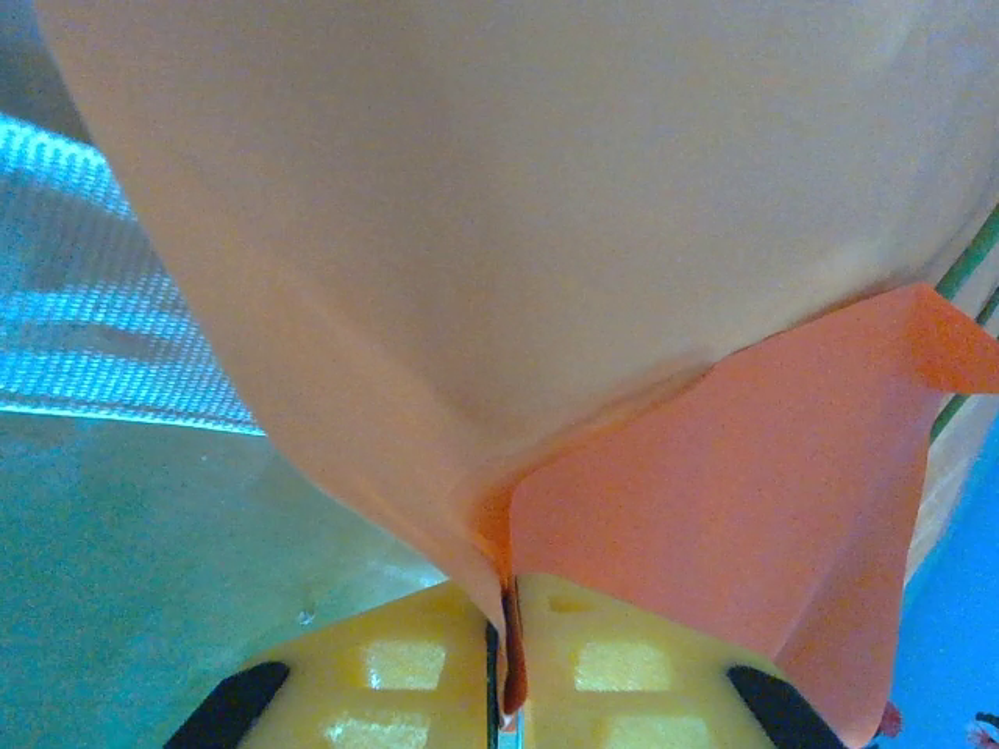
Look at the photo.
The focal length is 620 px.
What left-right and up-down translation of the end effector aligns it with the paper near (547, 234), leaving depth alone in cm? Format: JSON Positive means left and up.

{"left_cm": -0.6, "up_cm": 4.5}

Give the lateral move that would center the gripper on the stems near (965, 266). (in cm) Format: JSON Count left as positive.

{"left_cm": -19.1}

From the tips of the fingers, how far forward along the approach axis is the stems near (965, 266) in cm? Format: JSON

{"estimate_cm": 18.0}

